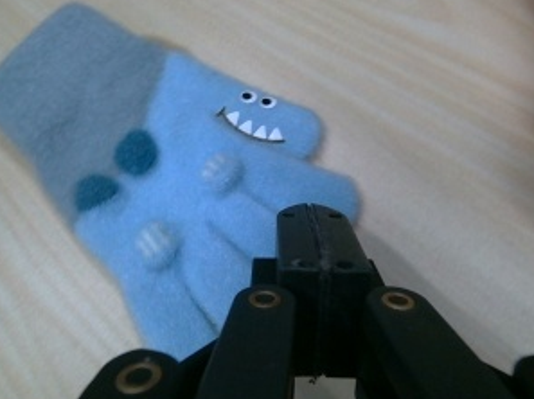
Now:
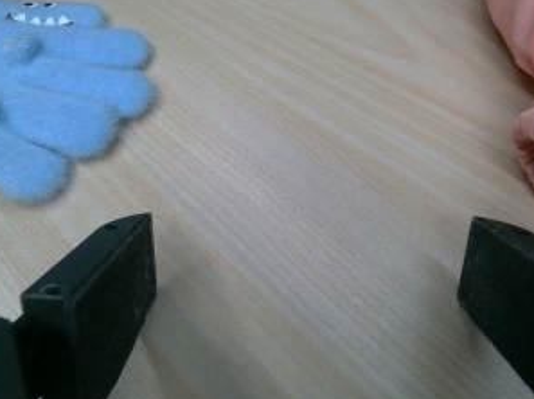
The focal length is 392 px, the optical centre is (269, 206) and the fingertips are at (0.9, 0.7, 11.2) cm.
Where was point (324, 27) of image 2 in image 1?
out of view
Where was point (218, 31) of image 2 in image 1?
[247, 8]
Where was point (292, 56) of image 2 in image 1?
[323, 30]
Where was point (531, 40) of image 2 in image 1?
out of view
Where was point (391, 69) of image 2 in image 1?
[426, 35]
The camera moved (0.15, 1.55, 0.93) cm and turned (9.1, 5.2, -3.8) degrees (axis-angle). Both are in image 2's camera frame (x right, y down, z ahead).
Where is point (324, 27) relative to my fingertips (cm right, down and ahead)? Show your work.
Same point in image 1: out of view, so can't triangulate
Depth by eye ~ 15.5 cm
Right of the camera = (x - centre x) * depth / focal length = (324 - 269) * 15.5 / 392 = 2.2 cm
Down from the camera = (y - centre y) * depth / focal length = (27 - 206) * 15.5 / 392 = -7.1 cm
Offset = (right, down, depth) - fingertips = (2.2, -7.1, 15.5) - (0.9, 0.7, 11.2) = (1.3, -7.8, 4.3) cm
If I closed now, would that point be between the fingertips? no
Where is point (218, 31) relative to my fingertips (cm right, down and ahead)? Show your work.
Same point in image 1: (247, 8)
Lens distortion: small
With the camera's turn undone = (247, 8) rotated by (-9.1, -5.2, 3.8) degrees = (224, 78)
Parallax in y = 78 - 31 = 47 px
Pixels from centre = 78 - 206 = -128 px
Depth = (focal length * move down - pixels from centre * move ahead) / parallax = (392 * 1.55 - (-128) * 0.93) / 47 = (607.6 - (-119.04)) / 47 = 726.64 / 47 = 15.5 cm
Right of the camera = (x - centre x) * depth / focal length = (218 - 269) * 15.5 / 392 = -2.0 cm
Down from the camera = (y - centre y) * depth / focal length = (31 - 206) * 15.5 / 392 = -6.9 cm
Offset = (right, down, depth) - fingertips = (-2.0, -6.9, 15.5) - (0.9, 0.7, 11.2) = (-2.9, -7.6, 4.3) cm
If I closed now, would that point be between the fingertips? no
